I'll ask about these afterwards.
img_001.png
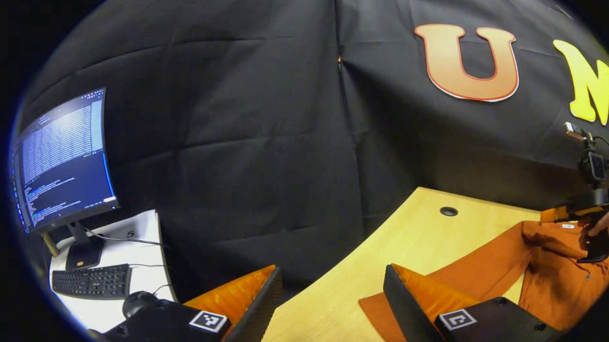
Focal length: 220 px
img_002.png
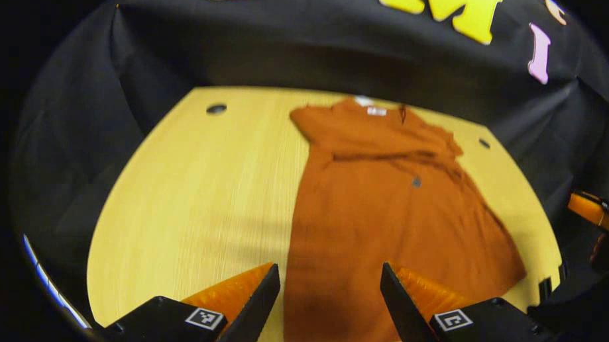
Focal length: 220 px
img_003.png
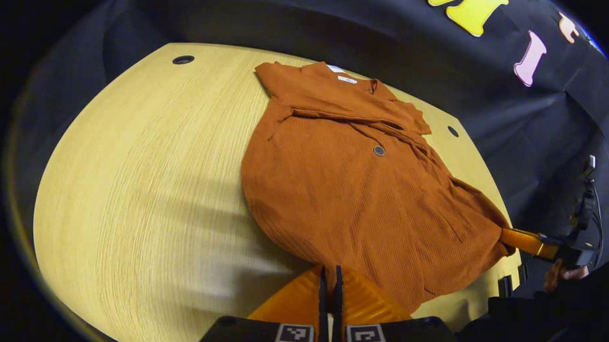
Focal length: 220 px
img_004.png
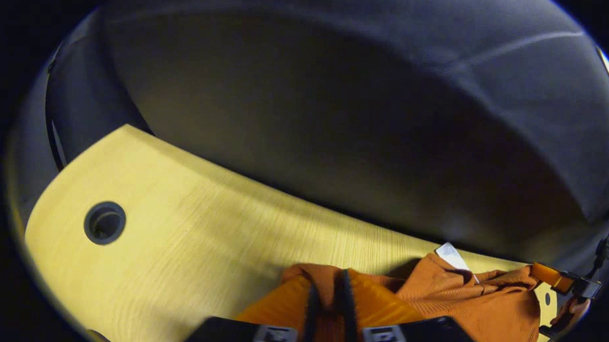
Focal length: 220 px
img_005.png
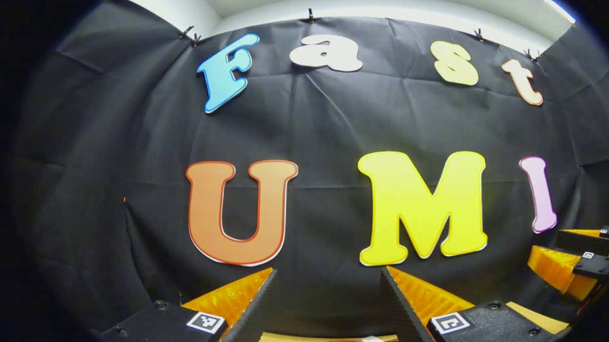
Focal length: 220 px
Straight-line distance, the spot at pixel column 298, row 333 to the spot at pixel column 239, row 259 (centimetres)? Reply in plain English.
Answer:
About 30.0 cm.
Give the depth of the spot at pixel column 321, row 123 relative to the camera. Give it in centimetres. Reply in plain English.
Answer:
I'd estimate 55.1 cm.
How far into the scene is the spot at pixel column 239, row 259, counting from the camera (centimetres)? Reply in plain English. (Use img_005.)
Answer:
Depth: 48.1 cm.
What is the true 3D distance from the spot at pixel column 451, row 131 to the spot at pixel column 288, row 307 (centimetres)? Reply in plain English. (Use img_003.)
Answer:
Looks like 71.7 cm.
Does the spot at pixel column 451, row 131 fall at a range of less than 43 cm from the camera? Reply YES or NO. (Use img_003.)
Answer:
NO.
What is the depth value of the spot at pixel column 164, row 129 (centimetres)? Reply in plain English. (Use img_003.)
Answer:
It's 25.7 cm away.
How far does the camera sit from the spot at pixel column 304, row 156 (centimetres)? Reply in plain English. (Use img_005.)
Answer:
The camera is 53.6 cm from the spot at pixel column 304, row 156.
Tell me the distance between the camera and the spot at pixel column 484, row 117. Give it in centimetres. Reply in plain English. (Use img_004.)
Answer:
10.3 cm or so.
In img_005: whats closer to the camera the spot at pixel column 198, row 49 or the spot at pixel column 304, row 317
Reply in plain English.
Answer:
The spot at pixel column 304, row 317 is nearer the lens.
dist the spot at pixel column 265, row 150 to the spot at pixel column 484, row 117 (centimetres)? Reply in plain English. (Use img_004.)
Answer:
That's roughly 17.9 cm.
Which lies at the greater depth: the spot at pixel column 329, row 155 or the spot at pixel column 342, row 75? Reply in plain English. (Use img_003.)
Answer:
The spot at pixel column 342, row 75.
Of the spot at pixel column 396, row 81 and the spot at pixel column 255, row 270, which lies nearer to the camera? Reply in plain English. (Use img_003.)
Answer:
The spot at pixel column 255, row 270 is in front.
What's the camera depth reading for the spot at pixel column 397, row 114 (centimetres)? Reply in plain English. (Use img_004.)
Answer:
It's roughly 12.6 cm from the lens.
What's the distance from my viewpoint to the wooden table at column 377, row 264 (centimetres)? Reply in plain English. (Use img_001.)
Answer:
Maybe 33.7 cm.
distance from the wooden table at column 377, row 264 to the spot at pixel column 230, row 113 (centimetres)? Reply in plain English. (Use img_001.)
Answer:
About 56.3 cm.
